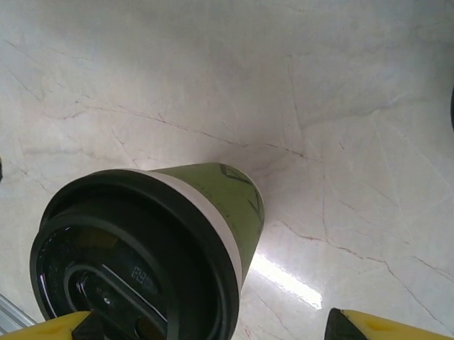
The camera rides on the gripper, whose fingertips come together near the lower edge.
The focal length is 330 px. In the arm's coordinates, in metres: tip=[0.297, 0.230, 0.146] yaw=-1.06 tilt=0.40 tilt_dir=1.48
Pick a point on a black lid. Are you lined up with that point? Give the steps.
Black lid: pixel (125, 250)
Where the gripper would land: (236, 288)
Error right in the image ≈ -0.035 m
Error up in the image ≈ 0.015 m
Image right, in the arm's axes = (cos(yaw), sin(yaw)) = (cos(-1.06), sin(-1.06)) = (0.489, -0.872)
Image up, in the arm's axes = (-sin(yaw), cos(yaw)) = (0.872, 0.489)
Move = error right × image right + error up × image up = -0.035 × (0.489, -0.872) + 0.015 × (0.872, 0.489) = (-0.004, 0.038) m
Target = tip + move = (0.297, 0.230) + (-0.004, 0.038) = (0.293, 0.268) m
Length of the move = √((-0.004)² + 0.038²) = 0.038 m
Lined up (within 0.02 m)? 0.038 ≥ 0.02, so no
